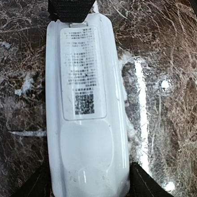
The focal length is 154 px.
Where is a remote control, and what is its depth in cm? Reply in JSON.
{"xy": [87, 148], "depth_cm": 8.0}
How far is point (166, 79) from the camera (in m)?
0.109
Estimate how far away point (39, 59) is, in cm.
11.6
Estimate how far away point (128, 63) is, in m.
0.113
